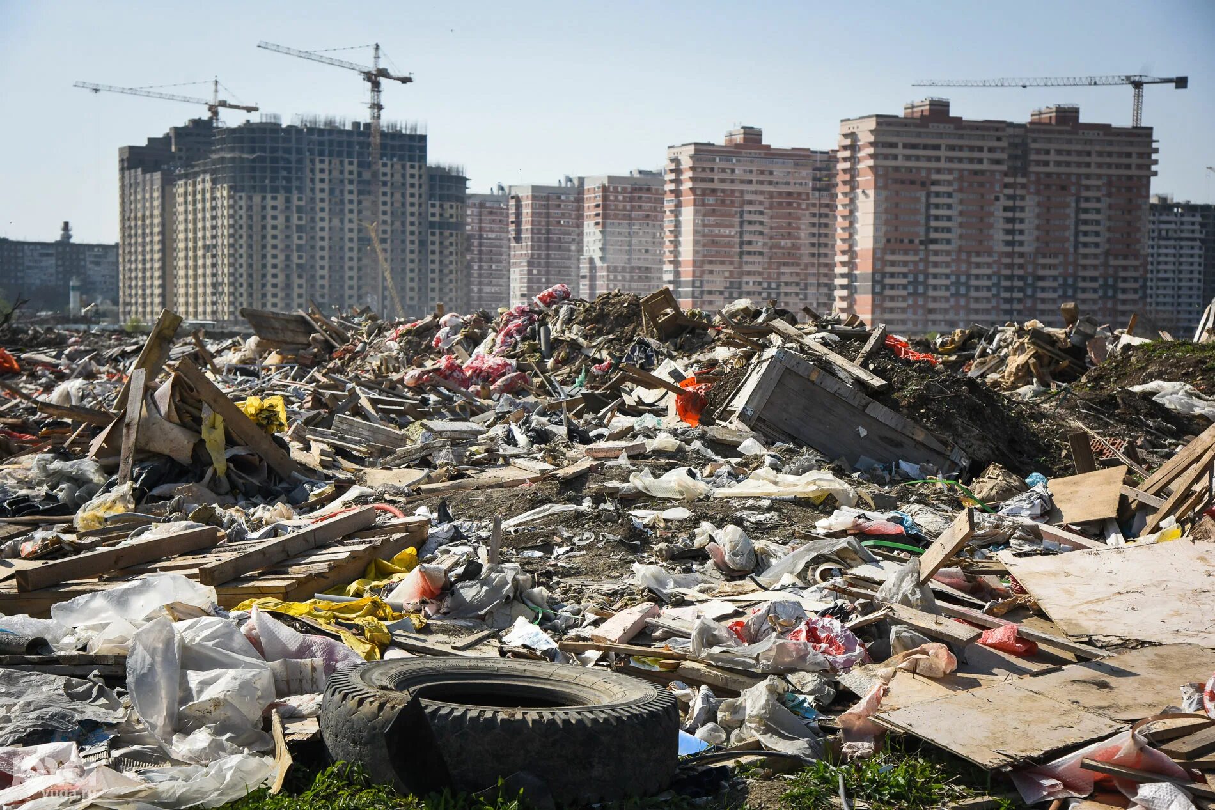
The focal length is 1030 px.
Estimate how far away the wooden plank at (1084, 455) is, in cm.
843.0
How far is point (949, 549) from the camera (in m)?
5.03
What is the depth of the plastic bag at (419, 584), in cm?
553.1
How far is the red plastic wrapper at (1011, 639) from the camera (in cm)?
475.0
